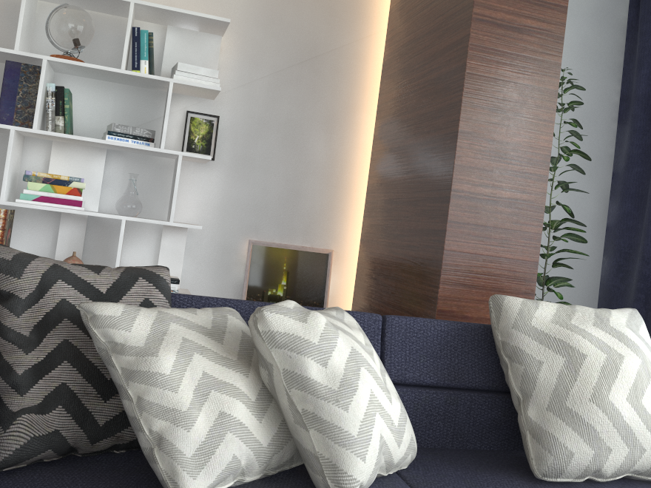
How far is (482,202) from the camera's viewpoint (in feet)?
9.14

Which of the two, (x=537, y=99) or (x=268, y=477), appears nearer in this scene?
(x=268, y=477)

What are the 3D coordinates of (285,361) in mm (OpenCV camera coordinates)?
(-76, 221, 1245)

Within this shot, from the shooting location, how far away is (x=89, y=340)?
4.11 feet

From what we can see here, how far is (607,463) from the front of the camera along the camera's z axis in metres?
1.47

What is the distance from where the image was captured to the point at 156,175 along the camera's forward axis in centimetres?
352

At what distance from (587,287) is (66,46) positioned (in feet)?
11.0

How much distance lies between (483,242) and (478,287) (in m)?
0.19

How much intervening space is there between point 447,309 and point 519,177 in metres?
0.65

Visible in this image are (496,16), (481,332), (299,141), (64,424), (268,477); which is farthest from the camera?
(299,141)

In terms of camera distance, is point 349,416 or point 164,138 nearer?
point 349,416

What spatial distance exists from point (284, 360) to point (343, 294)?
2624 millimetres

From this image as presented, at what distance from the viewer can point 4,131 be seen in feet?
10.4

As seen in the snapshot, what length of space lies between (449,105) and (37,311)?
2.08 m

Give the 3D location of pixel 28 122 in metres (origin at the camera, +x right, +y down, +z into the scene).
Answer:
(-1.45, -0.59, 3.11)

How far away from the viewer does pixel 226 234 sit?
365 cm

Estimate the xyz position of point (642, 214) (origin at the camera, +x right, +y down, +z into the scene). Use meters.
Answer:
(1.89, -0.18, 3.96)

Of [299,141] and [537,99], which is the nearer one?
[537,99]

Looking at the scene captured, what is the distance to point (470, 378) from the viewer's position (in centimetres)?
170

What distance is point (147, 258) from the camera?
3535 mm

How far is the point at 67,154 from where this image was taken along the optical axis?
3.36 m

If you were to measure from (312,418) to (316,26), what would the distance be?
2971 mm

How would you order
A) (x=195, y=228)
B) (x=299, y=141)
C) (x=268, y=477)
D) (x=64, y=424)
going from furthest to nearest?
(x=299, y=141) → (x=195, y=228) → (x=268, y=477) → (x=64, y=424)
